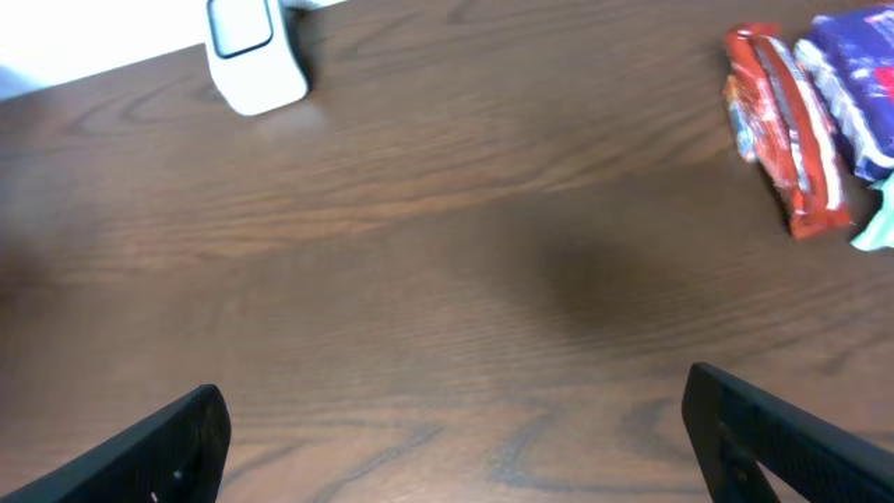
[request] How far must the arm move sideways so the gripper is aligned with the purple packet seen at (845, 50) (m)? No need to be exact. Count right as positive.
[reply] +0.29
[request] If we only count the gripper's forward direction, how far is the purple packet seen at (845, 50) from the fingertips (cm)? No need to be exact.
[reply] 29
